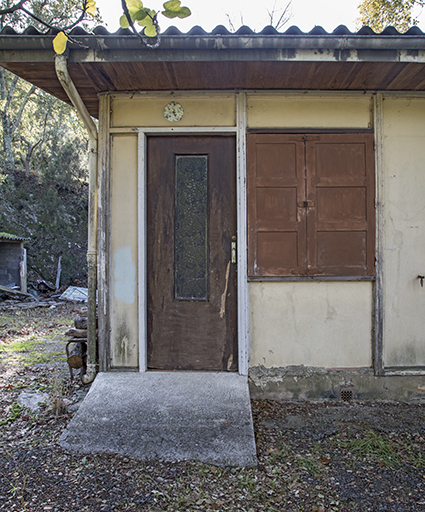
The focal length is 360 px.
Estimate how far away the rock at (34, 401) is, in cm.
373.4
